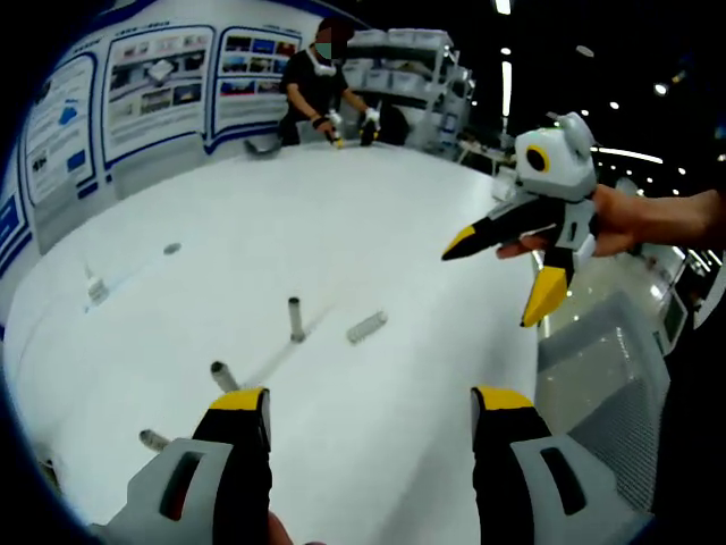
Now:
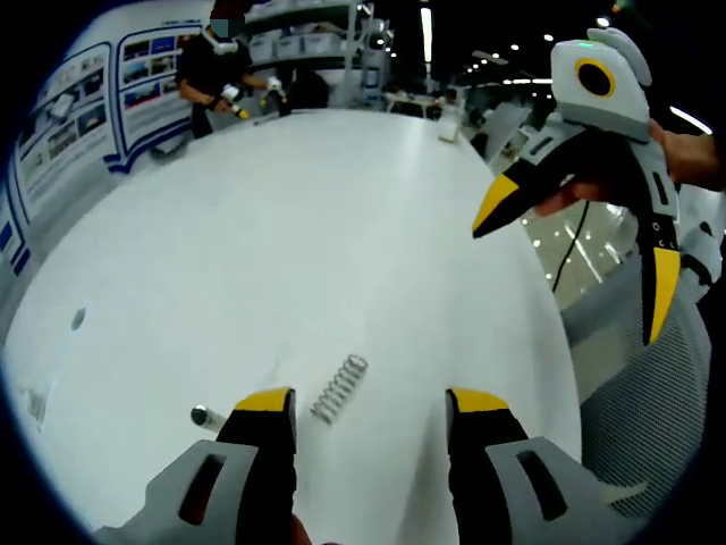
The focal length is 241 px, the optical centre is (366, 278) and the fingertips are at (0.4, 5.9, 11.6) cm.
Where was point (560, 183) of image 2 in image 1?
[519, 237]
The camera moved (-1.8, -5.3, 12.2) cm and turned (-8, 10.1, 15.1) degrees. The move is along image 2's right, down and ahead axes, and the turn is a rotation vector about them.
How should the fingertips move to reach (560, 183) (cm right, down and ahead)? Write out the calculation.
In image 1: (519, 237)
Lens distortion: too large to triangulate
Depth by eye ~ 13.0 cm
Right of the camera ~ 15.0 cm
Down from the camera ~ -7.3 cm
From the fingertips = (right, down, depth) - fingertips = (15.0, -7.3, 13.0) - (0.4, 5.9, 11.6) = (14.6, -13.2, 1.4) cm
Between the fingers? no
